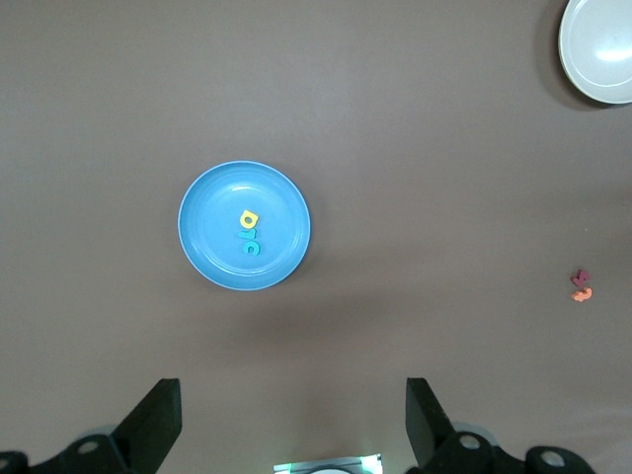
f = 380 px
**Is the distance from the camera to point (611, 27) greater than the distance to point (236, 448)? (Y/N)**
N

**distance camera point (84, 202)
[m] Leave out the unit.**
0.580

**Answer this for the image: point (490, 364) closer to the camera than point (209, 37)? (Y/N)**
N

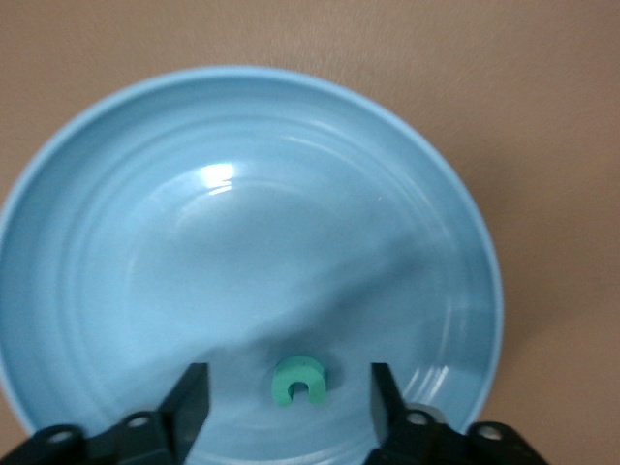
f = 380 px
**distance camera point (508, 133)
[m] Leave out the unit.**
0.155

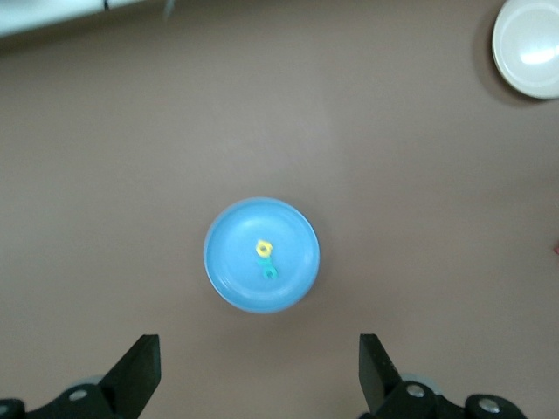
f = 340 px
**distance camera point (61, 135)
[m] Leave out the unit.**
0.584

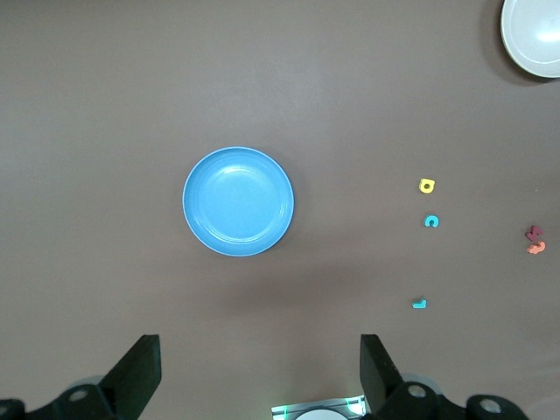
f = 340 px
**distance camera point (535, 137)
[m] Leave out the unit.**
0.609

